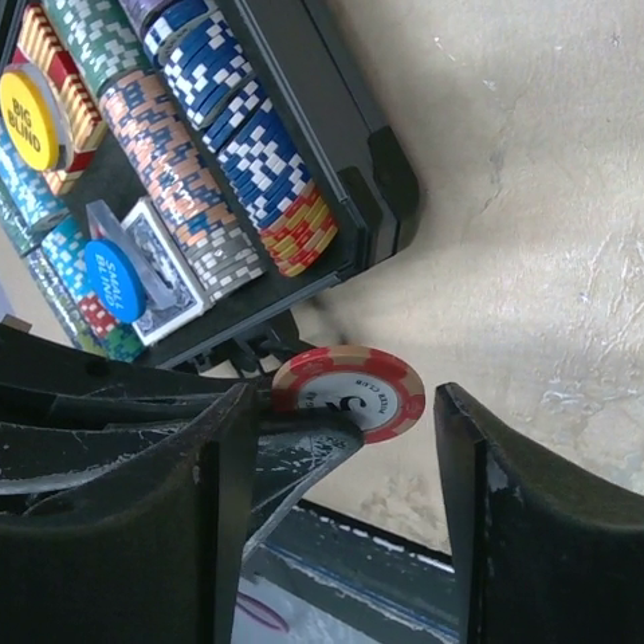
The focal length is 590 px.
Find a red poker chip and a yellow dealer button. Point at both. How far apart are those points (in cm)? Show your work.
Red poker chip: pixel (348, 379), depth ≈ 14.6 cm
Yellow dealer button: pixel (27, 117), depth ≈ 30.1 cm
Offset across the image ≈ 20.9 cm
Depth offset = 30.1 - 14.6 = 15.5 cm
Distance = sqrt(offset across the image^2 + depth offset^2) = sqrt(20.9^2 + 15.5^2) = 26.0 cm
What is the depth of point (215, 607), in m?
0.096
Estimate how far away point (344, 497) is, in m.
0.409
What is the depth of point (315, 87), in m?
0.221
